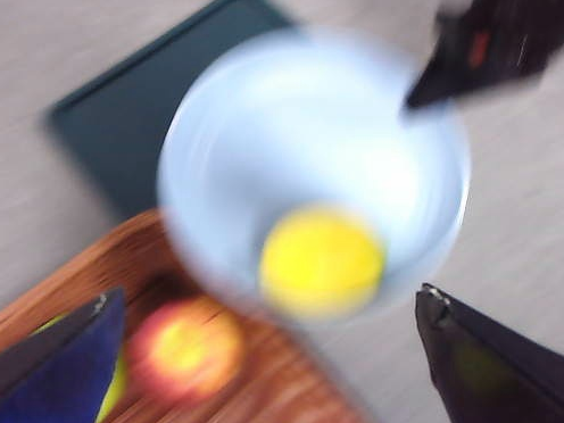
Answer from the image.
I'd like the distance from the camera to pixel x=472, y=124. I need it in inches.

19.8 in

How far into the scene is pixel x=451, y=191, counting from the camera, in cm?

34.9 cm

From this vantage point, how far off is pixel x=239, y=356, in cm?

39.1 cm

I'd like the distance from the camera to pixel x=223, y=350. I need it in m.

0.354 m

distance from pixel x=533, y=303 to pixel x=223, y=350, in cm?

26.2 cm

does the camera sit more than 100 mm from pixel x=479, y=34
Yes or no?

yes

